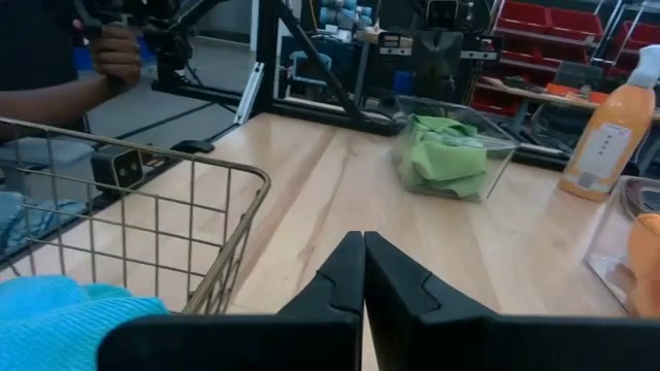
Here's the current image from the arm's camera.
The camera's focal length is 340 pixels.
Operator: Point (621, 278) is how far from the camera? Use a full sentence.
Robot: In this image, the depth of point (621, 278) is roughly 36.5 centimetres.
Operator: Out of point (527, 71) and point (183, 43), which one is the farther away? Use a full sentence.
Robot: Of point (527, 71) and point (183, 43), the one with the larger depth is point (527, 71).
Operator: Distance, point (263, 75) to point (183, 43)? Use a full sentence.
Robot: Point (263, 75) and point (183, 43) are 21.8 centimetres apart.
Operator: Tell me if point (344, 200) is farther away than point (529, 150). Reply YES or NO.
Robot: NO
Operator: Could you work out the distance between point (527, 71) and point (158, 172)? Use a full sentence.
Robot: The distance of point (527, 71) from point (158, 172) is about 389.3 centimetres.
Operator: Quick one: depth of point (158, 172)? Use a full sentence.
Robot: Seen from the camera, point (158, 172) lies at a depth of 43.6 centimetres.
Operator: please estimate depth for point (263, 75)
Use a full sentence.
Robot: The depth of point (263, 75) is 71.8 centimetres.
